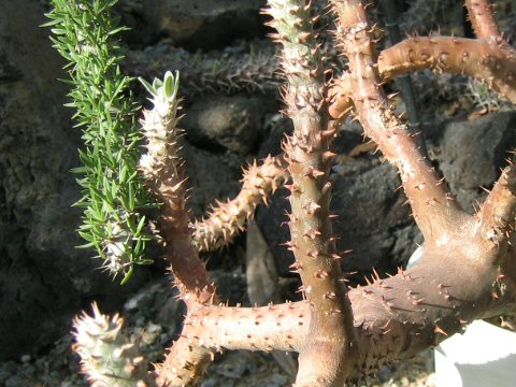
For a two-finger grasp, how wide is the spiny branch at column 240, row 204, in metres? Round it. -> 0.03 metres, roughly.
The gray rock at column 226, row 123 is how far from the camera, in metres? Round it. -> Around 1.74 metres.
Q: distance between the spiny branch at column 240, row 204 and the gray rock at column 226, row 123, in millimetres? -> Roughly 535 millimetres in a straight line.
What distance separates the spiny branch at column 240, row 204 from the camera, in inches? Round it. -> Roughly 48 inches.
